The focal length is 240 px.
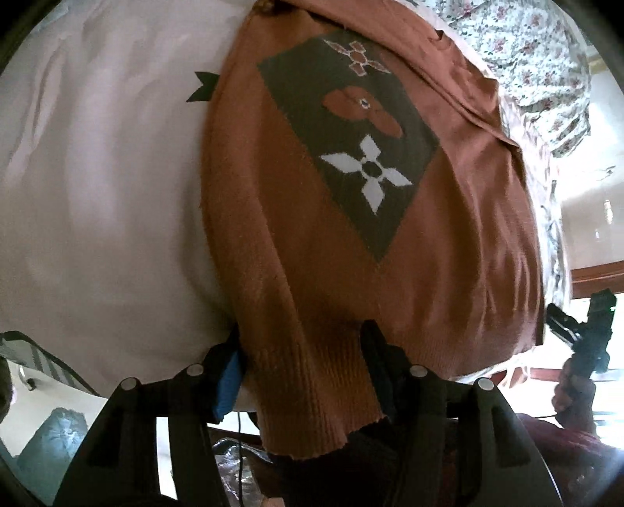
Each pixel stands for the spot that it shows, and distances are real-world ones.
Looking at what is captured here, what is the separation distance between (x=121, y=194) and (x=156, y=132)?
3.8 centimetres

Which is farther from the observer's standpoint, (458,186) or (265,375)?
(458,186)

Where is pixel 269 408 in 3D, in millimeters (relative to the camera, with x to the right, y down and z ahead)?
(-17, 65, 92)

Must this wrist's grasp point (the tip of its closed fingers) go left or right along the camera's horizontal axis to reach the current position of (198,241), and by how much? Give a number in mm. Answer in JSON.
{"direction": "left", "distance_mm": 50}

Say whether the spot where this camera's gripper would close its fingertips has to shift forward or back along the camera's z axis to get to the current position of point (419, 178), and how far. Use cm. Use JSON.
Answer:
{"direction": "forward", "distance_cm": 3.5}

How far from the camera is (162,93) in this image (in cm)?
9.5

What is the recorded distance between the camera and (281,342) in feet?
0.323

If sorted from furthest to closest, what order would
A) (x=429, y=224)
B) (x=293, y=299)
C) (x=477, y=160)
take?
(x=477, y=160), (x=429, y=224), (x=293, y=299)

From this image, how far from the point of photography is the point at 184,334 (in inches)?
3.72

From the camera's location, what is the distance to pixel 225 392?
74 mm

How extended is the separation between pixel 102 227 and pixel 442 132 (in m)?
0.292

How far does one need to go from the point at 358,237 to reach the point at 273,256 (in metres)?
0.054

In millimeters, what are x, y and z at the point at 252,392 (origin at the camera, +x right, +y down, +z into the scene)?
(-25, 61, 99)

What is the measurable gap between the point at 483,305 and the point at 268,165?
8.19 inches

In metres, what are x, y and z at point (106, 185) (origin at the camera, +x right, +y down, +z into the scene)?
(-0.097, -0.037, 0.082)

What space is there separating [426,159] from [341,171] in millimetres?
94

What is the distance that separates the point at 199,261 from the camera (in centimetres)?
10.2

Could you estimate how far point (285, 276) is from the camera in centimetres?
10.9

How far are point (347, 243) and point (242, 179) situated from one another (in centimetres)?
6.5

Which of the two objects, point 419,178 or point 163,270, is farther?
point 419,178

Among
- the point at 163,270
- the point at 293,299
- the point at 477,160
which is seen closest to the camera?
the point at 163,270

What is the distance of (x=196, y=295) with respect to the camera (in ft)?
0.325

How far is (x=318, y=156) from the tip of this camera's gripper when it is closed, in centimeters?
9.7

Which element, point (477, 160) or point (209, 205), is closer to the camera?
point (209, 205)

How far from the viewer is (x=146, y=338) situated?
0.086 meters

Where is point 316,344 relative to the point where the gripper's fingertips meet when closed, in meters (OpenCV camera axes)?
(0.005, 0.007, -0.013)

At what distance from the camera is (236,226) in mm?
103
